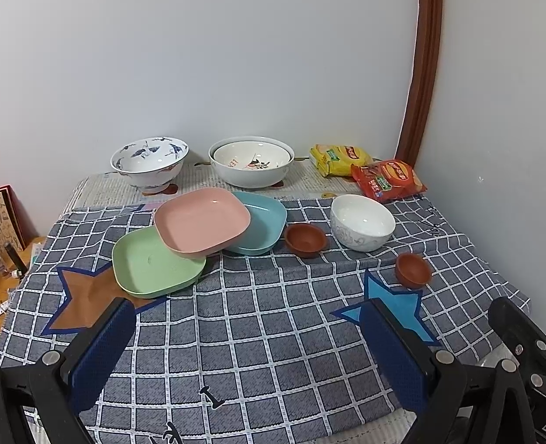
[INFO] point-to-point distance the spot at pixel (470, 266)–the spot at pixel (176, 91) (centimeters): 77.0
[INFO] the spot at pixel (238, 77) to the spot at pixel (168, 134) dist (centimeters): 22.9
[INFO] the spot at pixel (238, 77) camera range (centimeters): 58.7
